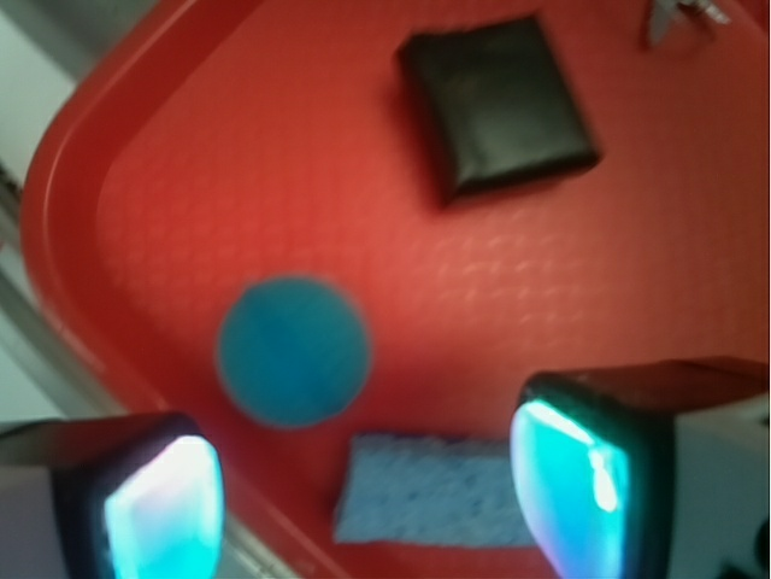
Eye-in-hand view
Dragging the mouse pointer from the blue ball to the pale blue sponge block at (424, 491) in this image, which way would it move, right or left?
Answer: Right.
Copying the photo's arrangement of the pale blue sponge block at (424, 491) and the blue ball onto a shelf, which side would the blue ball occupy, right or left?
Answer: Left.
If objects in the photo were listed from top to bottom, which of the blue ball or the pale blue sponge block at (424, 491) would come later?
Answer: The pale blue sponge block.
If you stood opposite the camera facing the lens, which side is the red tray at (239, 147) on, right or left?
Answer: Right.
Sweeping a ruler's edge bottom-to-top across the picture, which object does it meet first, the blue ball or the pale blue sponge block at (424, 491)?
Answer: The pale blue sponge block.
